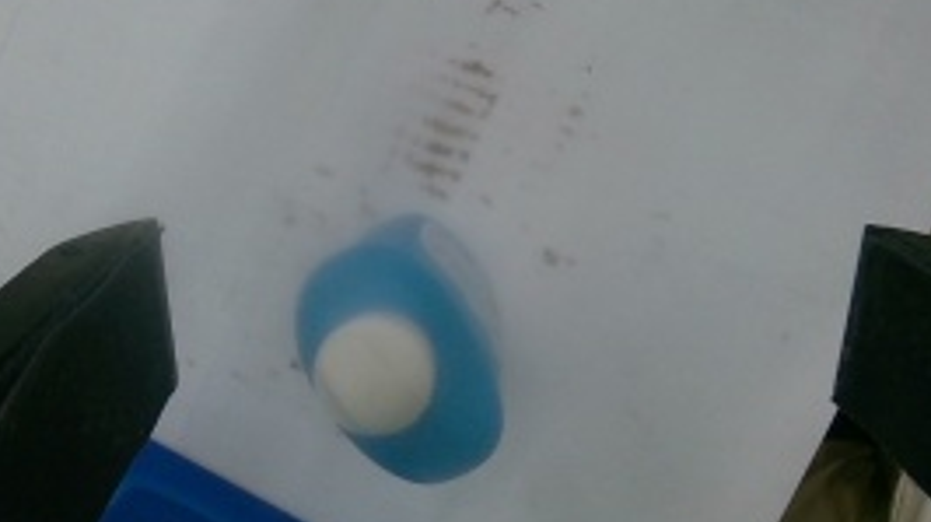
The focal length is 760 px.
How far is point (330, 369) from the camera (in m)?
0.20
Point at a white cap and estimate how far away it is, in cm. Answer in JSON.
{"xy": [372, 362], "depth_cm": 20.4}
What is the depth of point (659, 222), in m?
0.39
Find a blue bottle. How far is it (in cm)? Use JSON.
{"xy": [393, 303], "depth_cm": 22.2}
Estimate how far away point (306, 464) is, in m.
0.41
